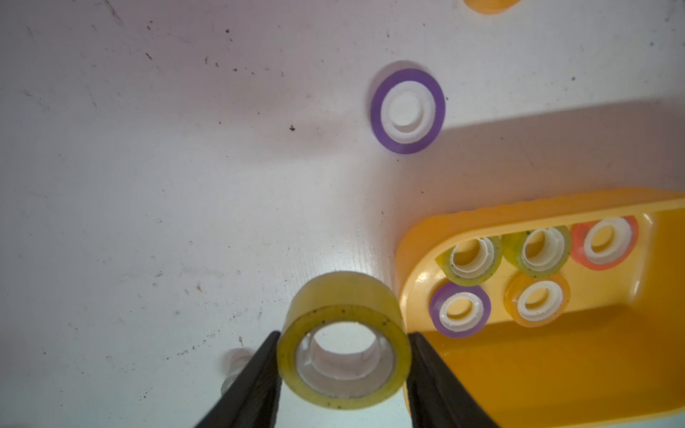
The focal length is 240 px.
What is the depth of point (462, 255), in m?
0.207
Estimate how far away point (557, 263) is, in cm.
19.4
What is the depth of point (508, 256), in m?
0.201
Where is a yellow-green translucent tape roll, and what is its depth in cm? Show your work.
Location: (339, 381)
Edges: (344, 271), (344, 408)
Span in the image = 408 − 271 = 137 px
True span ≈ 5.0 cm
Distance = focal length × true span / span in the image = 240 × 5.0 / 137 = 8.8 cm
